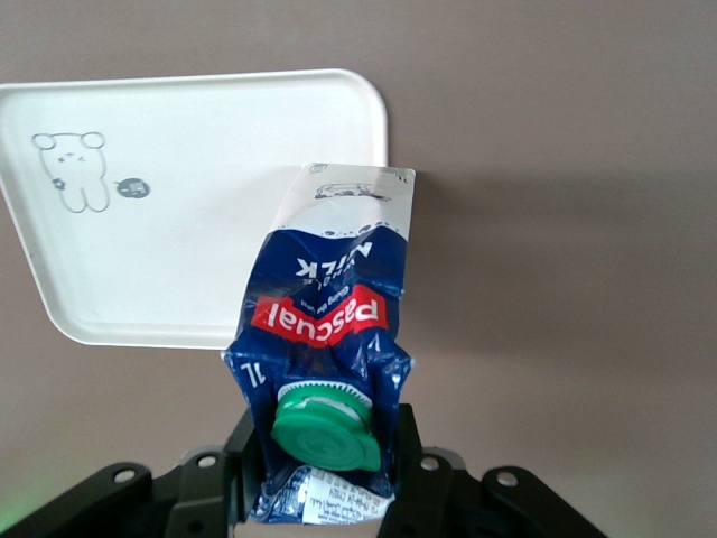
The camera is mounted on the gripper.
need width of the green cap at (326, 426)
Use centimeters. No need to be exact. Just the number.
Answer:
3
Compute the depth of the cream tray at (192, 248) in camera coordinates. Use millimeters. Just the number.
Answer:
362
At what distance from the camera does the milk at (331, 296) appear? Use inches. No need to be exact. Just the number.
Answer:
6
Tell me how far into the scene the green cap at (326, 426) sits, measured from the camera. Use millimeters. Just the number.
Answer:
133
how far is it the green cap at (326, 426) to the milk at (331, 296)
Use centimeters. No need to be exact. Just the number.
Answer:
5
